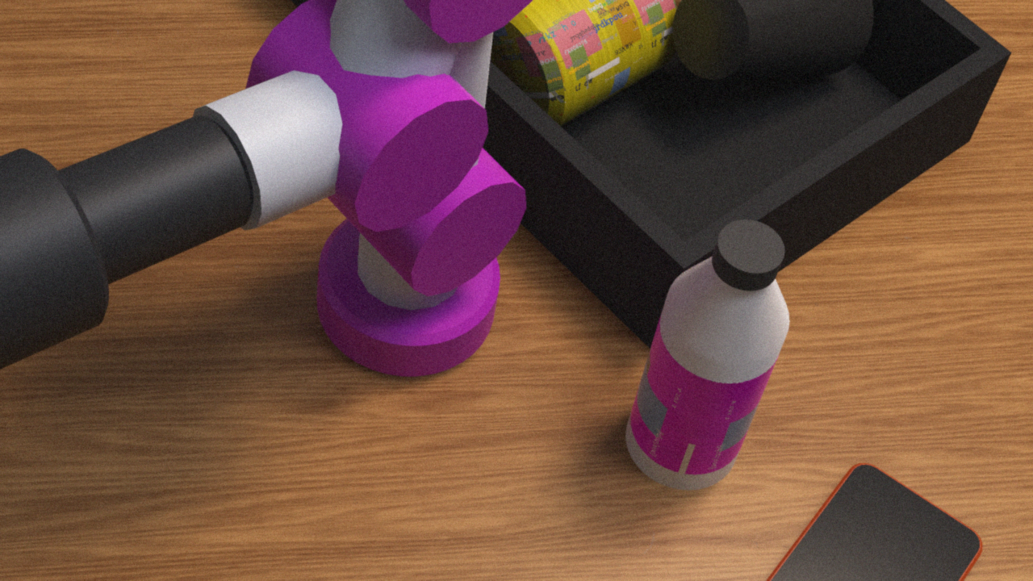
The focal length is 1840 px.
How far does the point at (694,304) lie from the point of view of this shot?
82.8 centimetres
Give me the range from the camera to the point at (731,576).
89.2 centimetres
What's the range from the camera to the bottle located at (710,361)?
83.2 centimetres
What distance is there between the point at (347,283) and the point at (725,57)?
24.6 centimetres
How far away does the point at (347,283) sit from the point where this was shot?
92.7 centimetres
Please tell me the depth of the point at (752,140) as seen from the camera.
106.4 centimetres
